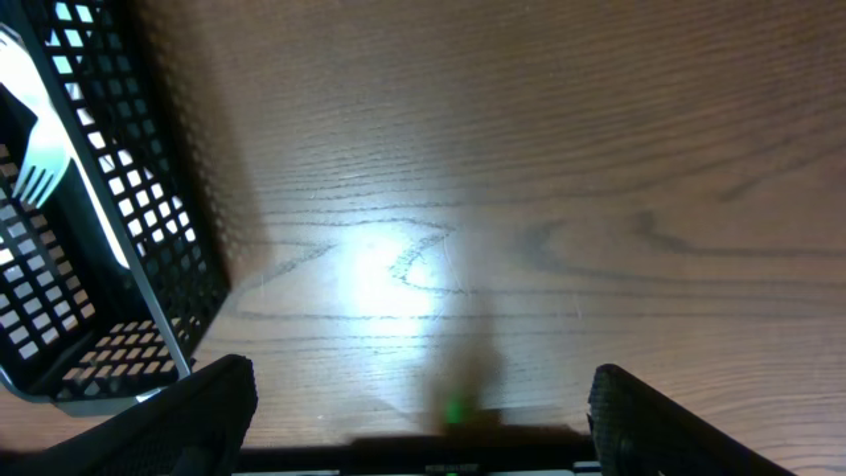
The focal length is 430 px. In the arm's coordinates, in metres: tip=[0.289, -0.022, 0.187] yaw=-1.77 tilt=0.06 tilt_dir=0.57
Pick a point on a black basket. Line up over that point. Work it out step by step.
Black basket: at (103, 323)
Spot straight below the gripper: (434, 174)
Offset right in the image ≈ -0.254 m
Offset up in the image ≈ -0.119 m
Image right, in the arm's axes = (cos(yaw), sin(yaw)) = (cos(-1.77), sin(-1.77)) = (-0.198, -0.980)
Image up, in the arm's axes = (-sin(yaw), cos(yaw)) = (0.980, -0.198)
Move = offset right · image right + offset up · image up = -0.254 · (-0.198, -0.980) + (-0.119) · (0.980, -0.198) = (-0.066, 0.272) m
Goal = tip + move = (0.289, -0.022) + (-0.066, 0.272) = (0.223, 0.250) m
Length of the move = √((-0.066)² + 0.272²) = 0.280 m
Lined up before the move (within 0.02 m)? 0.280 ≥ 0.02, so no
